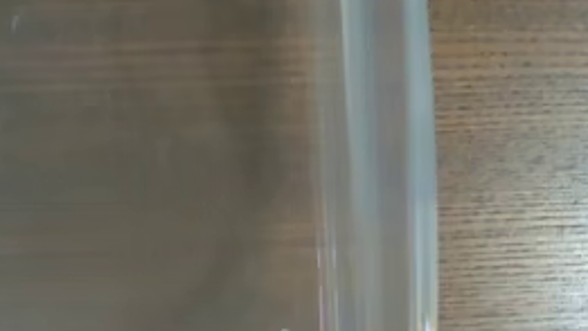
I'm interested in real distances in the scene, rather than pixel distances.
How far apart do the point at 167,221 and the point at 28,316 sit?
48mm

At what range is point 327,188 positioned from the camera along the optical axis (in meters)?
0.185

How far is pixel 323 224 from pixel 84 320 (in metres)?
0.070

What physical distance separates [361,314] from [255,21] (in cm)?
8.3

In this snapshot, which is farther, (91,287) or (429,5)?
(91,287)

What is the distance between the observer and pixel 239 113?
17.7 cm

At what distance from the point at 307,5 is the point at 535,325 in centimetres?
11.2

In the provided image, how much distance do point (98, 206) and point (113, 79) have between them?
0.112 feet

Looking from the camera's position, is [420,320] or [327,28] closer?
[327,28]

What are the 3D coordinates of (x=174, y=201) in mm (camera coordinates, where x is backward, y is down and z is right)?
(-189, 9, -29)

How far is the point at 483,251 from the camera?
193mm

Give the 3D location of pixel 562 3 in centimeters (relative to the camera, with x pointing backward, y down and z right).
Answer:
(-16.2, -3.8, 6.2)

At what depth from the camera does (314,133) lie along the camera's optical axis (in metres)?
0.179

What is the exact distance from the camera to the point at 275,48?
0.170 meters

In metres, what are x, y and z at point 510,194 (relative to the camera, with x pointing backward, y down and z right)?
(-0.185, 0.008, 0.056)

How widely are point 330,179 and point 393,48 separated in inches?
1.45

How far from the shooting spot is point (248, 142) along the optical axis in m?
0.181

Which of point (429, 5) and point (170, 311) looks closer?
point (429, 5)

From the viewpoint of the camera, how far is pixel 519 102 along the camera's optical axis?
0.173 meters

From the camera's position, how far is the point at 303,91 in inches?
6.85

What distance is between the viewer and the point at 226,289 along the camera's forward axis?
199 mm
